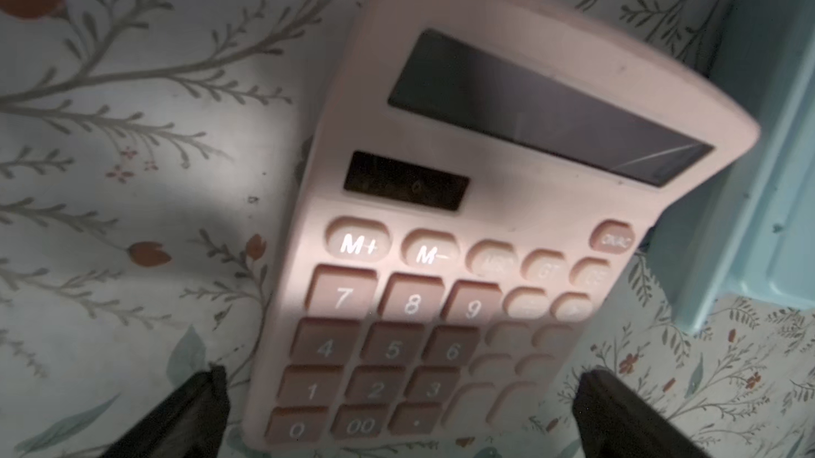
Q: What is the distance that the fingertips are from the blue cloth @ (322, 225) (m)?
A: I don't see the blue cloth anywhere in the frame.
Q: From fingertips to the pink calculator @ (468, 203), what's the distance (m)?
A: ~0.049 metres.
